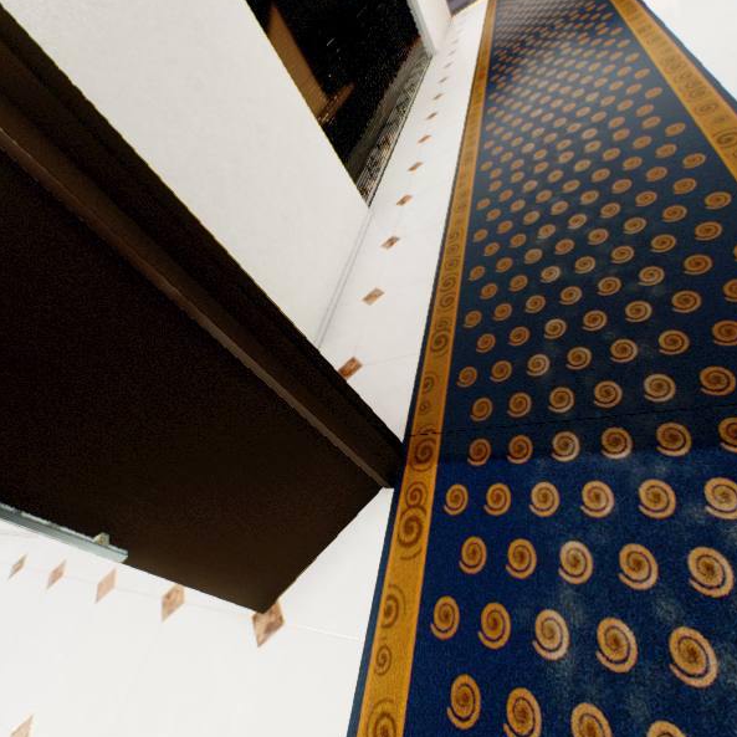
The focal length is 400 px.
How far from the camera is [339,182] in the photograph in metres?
3.85

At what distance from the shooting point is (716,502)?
1.25 metres

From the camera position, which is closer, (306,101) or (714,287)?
(714,287)

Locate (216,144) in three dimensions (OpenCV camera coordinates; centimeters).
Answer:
(-99, -147, 262)

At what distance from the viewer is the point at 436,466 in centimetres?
188

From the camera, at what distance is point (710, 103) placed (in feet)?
8.17

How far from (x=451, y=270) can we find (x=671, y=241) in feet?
4.17

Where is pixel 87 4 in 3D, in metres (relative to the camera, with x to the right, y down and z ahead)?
(-1.43, -1.87, 2.05)

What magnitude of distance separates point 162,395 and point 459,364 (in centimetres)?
150

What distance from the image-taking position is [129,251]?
3.51 ft

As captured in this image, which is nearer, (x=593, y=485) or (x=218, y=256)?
(x=218, y=256)

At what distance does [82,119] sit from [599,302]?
84.0 inches

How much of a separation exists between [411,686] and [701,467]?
1.24 m

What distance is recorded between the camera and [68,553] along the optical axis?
10.3 feet

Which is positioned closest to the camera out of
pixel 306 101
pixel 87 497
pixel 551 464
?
pixel 87 497

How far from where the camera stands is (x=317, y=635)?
168 centimetres

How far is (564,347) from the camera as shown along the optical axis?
1.91 m

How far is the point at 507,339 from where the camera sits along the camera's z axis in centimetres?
214

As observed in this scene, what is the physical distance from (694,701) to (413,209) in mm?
3729

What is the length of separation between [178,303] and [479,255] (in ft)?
7.07

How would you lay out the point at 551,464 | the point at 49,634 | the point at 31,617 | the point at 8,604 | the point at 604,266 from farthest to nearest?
1. the point at 8,604
2. the point at 31,617
3. the point at 49,634
4. the point at 604,266
5. the point at 551,464

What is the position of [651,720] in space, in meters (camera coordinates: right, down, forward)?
(0.75, 0.93, 1.04)

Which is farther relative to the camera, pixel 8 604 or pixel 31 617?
pixel 8 604
